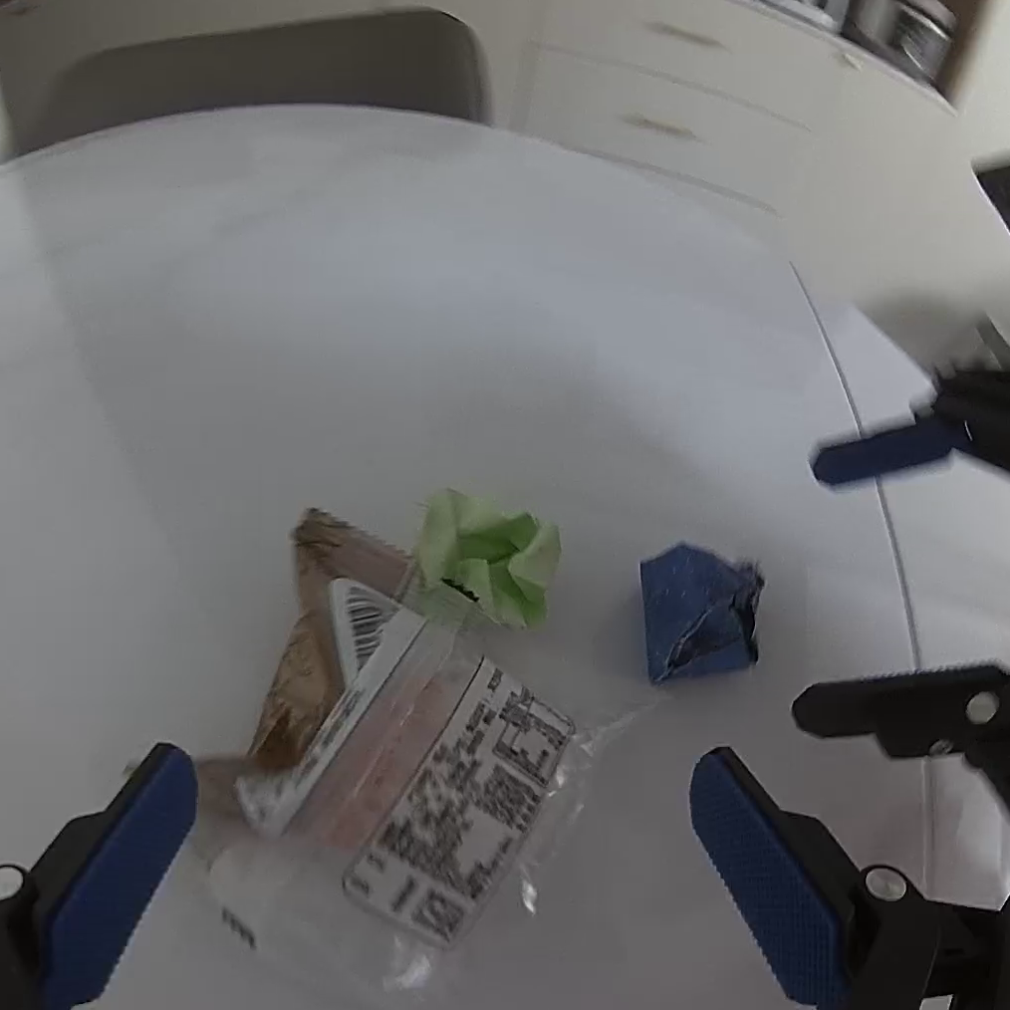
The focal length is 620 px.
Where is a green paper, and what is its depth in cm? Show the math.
Pixel: (500, 556)
Edge pixels: (419, 539), (551, 579)
Size in the image = √((551 − 419)² + (579 − 539)²) = 138 px
True size ≈ 3.6 cm
Depth = focal length × true size ÷ size in the image = 620 × 3.6 ÷ 138 = 16.2 cm
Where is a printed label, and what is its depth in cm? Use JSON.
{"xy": [461, 821], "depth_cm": 11.6}
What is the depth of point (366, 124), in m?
0.378
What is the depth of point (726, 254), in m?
0.315
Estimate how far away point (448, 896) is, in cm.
11.1
